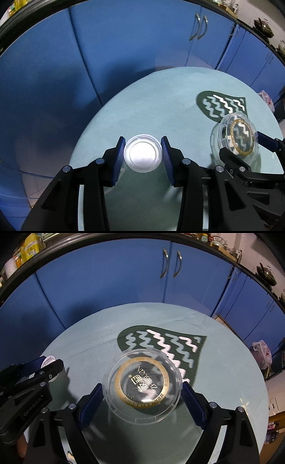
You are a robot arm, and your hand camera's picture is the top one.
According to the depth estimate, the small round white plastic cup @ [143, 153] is 4.5 inches from the camera.
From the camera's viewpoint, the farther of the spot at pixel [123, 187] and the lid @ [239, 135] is the lid @ [239, 135].
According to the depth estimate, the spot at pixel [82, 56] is 5.8 inches from the camera.
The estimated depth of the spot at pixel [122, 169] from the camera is 5.0 inches.
